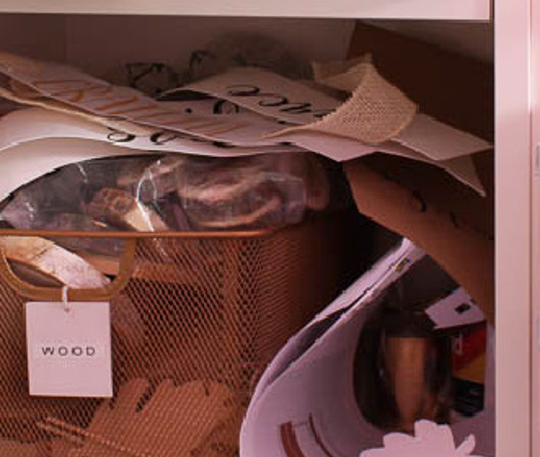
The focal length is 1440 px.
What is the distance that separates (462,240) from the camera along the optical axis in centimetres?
97

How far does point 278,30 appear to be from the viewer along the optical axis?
1.23 metres

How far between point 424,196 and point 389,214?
94 mm

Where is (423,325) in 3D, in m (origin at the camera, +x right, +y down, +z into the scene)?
(0.11, 0.07, 1.05)

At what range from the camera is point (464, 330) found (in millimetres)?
1069

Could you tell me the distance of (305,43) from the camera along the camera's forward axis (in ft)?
4.01

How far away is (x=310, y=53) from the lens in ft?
4.01

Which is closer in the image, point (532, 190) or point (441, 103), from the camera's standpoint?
point (532, 190)

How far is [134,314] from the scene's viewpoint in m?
0.96

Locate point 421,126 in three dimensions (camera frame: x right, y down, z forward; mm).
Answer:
(104, -70, 982)

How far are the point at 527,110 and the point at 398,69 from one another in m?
0.27

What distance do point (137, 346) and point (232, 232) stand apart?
0.10 m

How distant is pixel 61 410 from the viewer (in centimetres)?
99

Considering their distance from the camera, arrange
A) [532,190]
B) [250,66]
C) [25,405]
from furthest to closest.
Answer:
1. [250,66]
2. [25,405]
3. [532,190]

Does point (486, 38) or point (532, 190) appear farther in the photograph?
point (486, 38)

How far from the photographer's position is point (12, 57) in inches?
41.4

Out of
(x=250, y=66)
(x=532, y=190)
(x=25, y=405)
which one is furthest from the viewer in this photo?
(x=250, y=66)

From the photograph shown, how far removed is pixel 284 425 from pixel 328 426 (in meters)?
0.06

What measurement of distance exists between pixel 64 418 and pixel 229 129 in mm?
223

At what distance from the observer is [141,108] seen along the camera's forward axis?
1.03 meters

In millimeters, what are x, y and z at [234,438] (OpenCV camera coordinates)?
(-23, 138, 970)

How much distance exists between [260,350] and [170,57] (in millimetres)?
387
